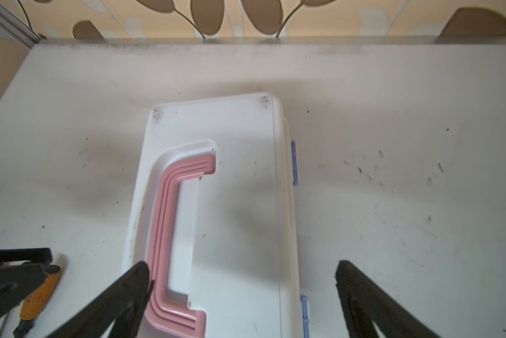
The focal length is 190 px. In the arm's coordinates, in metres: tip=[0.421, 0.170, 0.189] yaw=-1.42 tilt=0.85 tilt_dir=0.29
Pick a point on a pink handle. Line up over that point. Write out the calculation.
Pink handle: pixel (169, 316)
Going straight down, the gripper lands at: (250, 263)
Offset right in the image ≈ -0.063 m
Offset up in the image ≈ -0.035 m
Image right, in the arm's axes = (cos(yaw), sin(yaw)) = (cos(-1.42), sin(-1.42)) = (0.150, -0.989)
Image up, in the arm's axes = (-sin(yaw), cos(yaw)) = (0.989, 0.150)
Move = offset right × image right + offset up × image up = -0.063 × (0.150, -0.989) + (-0.035) × (0.989, 0.150) = (-0.044, 0.057) m
Target = tip + move = (0.421, 0.170) + (-0.044, 0.057) = (0.377, 0.227) m
Distance to move = √((-0.044)² + 0.057²) = 0.072 m
Lined up before moving (within 0.02 m)? 0.072 ≥ 0.02, so no
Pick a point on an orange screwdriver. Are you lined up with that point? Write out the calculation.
Orange screwdriver: pixel (36, 300)
Going straight down, the gripper lands at: (250, 263)
Offset right in the image ≈ -0.320 m
Offset up in the image ≈ -0.056 m
Image right, in the arm's axes = (cos(yaw), sin(yaw)) = (cos(-1.42), sin(-1.42)) = (0.150, -0.989)
Image up, in the arm's axes = (-sin(yaw), cos(yaw)) = (0.989, 0.150)
Move = offset right × image right + offset up × image up = -0.320 × (0.150, -0.989) + (-0.056) × (0.989, 0.150) = (-0.103, 0.308) m
Target = tip + move = (0.421, 0.170) + (-0.103, 0.308) = (0.318, 0.478) m
Distance to move = √((-0.103)² + 0.308²) = 0.325 m
Lined up (within 0.02 m)? 0.325 ≥ 0.02, so no
